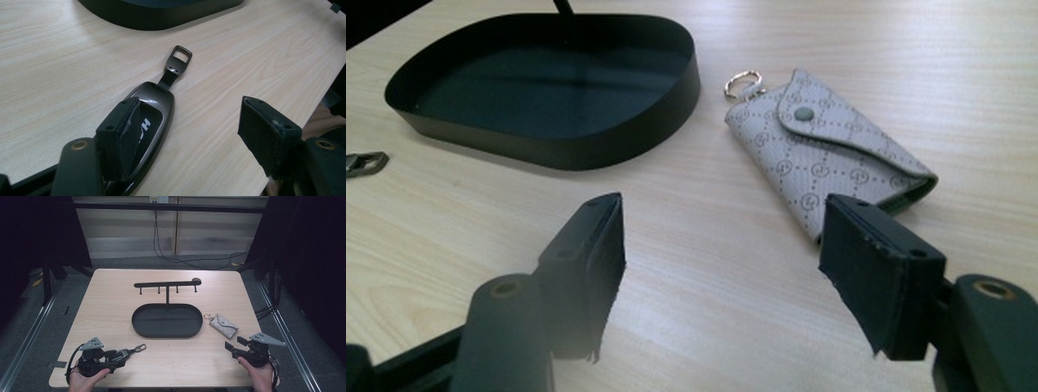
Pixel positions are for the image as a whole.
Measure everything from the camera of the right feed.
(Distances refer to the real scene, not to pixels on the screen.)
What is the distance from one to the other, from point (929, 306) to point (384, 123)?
1.439ft

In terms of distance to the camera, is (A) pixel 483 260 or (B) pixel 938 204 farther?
(A) pixel 483 260

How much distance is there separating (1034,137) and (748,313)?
0.183 m

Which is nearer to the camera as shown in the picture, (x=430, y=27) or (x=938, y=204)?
(x=938, y=204)

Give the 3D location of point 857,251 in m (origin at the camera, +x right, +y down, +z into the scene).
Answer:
(0.038, 0.013, 0.081)

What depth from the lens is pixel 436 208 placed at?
9.59 inches

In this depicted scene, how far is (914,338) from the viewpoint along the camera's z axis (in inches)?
2.77

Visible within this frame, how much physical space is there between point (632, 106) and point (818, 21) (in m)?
0.177

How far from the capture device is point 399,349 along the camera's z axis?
181 millimetres

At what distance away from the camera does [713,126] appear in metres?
0.243

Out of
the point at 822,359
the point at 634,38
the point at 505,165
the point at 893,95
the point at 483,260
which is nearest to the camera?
the point at 822,359

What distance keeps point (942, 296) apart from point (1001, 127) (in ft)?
0.620

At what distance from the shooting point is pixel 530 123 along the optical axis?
284 millimetres

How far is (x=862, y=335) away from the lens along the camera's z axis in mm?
146

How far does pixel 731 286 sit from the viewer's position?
0.170m

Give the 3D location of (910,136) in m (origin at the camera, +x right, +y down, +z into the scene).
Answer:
(0.128, -0.035, 0.207)

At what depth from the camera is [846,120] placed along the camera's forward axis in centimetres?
18.8
